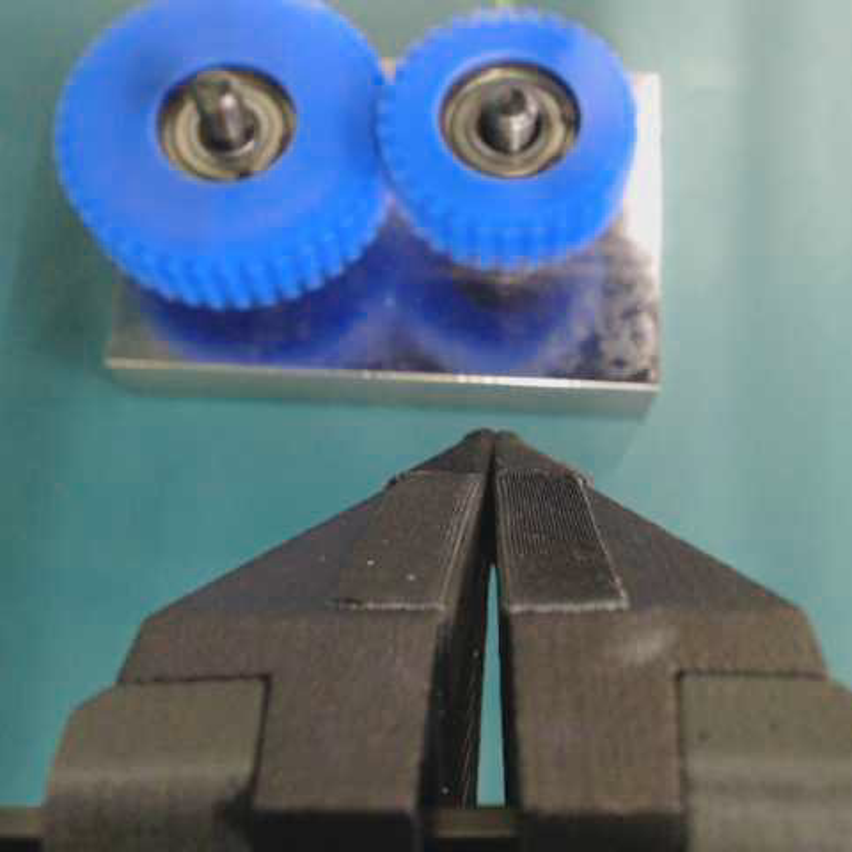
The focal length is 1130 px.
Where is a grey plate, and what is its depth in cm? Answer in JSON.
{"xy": [380, 378], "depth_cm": 30.0}
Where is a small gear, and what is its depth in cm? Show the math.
Location: (433, 189)
Edges: (378, 140), (636, 140)
Apparent size = 636 - 378 = 258 px
Actual size ≈ 6.0 cm
Depth = focal length × actual size / apparent size = 1130 × 6.0 / 258 = 26.3 cm
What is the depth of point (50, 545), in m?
0.30
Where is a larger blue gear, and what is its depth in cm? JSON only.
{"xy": [128, 203], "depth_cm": 26.0}
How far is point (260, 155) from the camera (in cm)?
26.9
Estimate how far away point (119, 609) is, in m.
0.29
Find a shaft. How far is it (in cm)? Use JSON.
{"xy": [510, 123], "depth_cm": 26.1}
